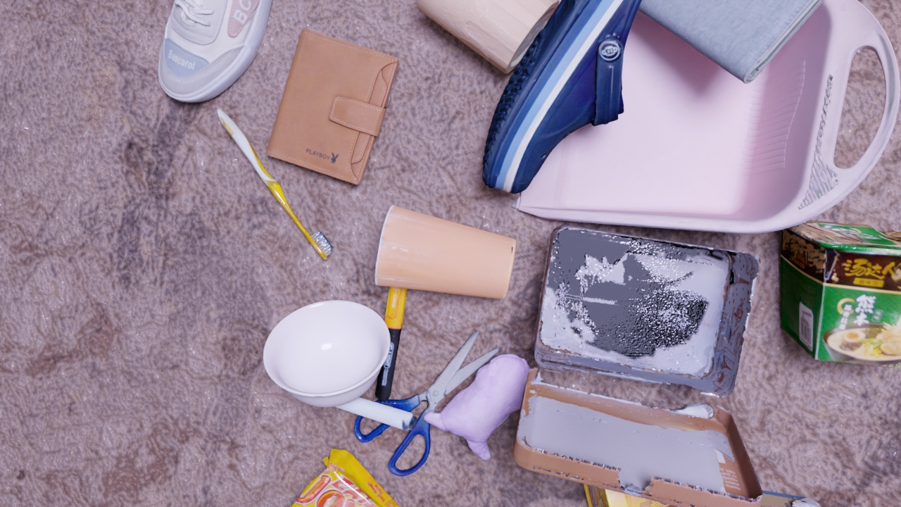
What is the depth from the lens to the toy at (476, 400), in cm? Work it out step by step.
Edge pixels: (513, 354), (458, 436)
Real size across the line of sight ≈ 9.5 cm
Size in the image = √((513 − 458)² + (436 − 354)²) = 99 px
Focal length ≈ 650 px
Depth = focal length × real size / size in the image = 650 × 9.5 / 99 = 62.4 cm
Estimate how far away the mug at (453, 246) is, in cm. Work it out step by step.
Edge pixels: (378, 243), (513, 267)
Real size across the line of sight ≈ 12.9 cm
Size in the image = √((513 − 378)² + (267 − 243)²) = 137 px
Depth = focal length × real size / size in the image = 650 × 12.9 / 137 = 61.2 cm
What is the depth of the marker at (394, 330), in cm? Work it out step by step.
Edge pixels: (398, 287), (381, 401)
Real size across the line of sight ≈ 11.4 cm
Size in the image = √((398 − 381)² + (401 − 287)²) = 115 px
Depth = focal length × real size / size in the image = 650 × 11.4 / 115 = 64.4 cm
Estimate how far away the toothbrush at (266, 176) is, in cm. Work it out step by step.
Edge pixels: (216, 112), (329, 255)
Real size across the line of sight ≈ 18.6 cm
Size in the image = √((329 − 216)² + (255 − 112)²) = 182 px
Depth = focal length × real size / size in the image = 650 × 18.6 / 182 = 66.4 cm
